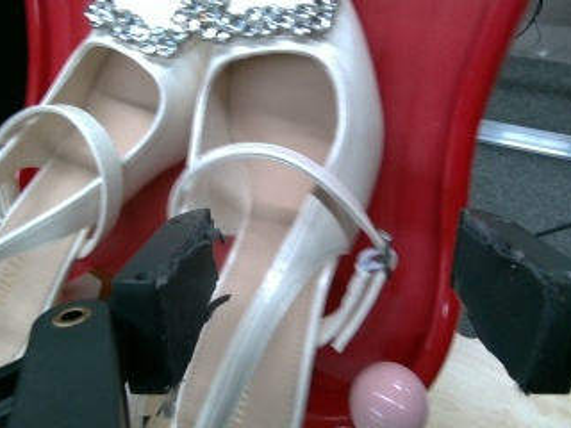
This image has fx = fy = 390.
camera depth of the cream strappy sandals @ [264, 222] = 18.9 cm
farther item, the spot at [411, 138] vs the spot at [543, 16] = the spot at [543, 16]
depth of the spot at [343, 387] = 19.6 cm
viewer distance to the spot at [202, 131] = 17.7 cm
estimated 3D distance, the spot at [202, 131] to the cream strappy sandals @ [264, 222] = 5.1 cm
